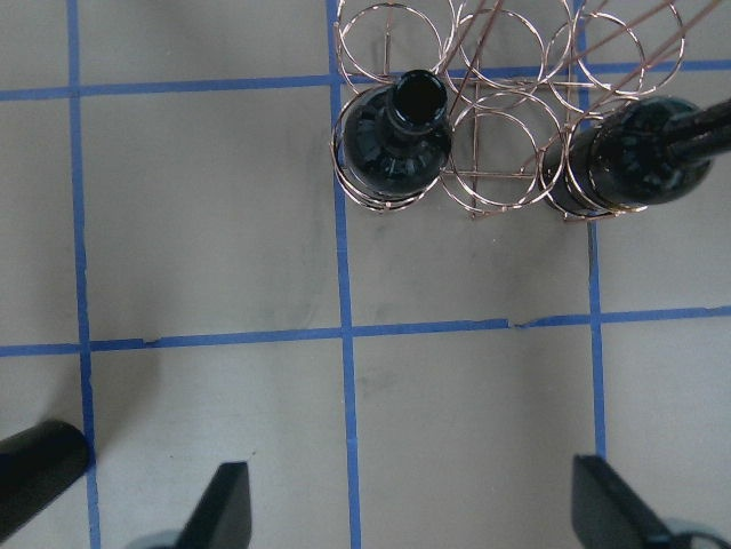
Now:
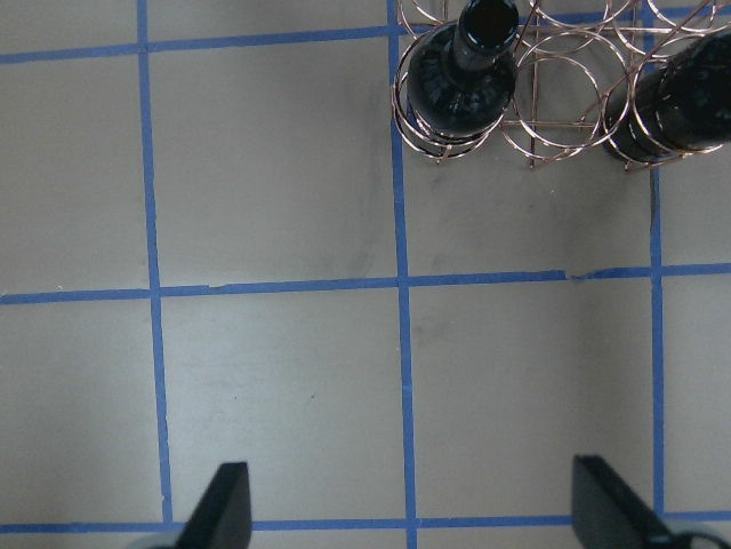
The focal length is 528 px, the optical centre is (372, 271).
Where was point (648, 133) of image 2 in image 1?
[582, 191]
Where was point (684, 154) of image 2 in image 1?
[617, 213]
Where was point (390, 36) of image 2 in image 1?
[332, 84]
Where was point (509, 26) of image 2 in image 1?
[437, 106]
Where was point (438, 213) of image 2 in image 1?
[381, 262]
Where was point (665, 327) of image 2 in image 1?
[605, 374]
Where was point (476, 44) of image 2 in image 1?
[405, 121]
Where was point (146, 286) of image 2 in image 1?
[75, 340]
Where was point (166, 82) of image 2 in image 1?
[98, 128]
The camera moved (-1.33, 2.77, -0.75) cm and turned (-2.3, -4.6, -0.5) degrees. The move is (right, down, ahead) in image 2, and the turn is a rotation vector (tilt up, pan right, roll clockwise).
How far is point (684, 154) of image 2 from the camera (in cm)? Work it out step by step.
Same point in image 1: (617, 213)
Lens distortion: small
Corrected for the turn = (617, 213) rotated by (2.3, 4.6, 0.5) degrees = (673, 191)
Disparity in y = 191 - 154 = 37 px
Pixels from centre = 191 - 271 = -80 px
Depth = (focal length × move down - pixels from centre × move ahead) / disparity = (528 × 2.77 - (-80) × (-0.75)) / 37 = (1462.56 - 60) / 37 = 1402.56 / 37 = 37.9 cm
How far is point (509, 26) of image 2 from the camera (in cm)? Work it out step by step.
Same point in image 1: (437, 106)
Lens distortion: small
Corrected for the turn = (437, 106) rotated by (2.3, 4.6, 0.5) degrees = (483, 81)
Disparity in y = 81 - 26 = 55 px
Pixels from centre = 81 - 271 = -190 px
Depth = (focal length × move down - pixels from centre × move ahead) / disparity = (528 × 2.77 - (-190) × (-0.75)) / 55 = (1462.56 - 142.5) / 55 = 1320.06 / 55 = 24.0 cm
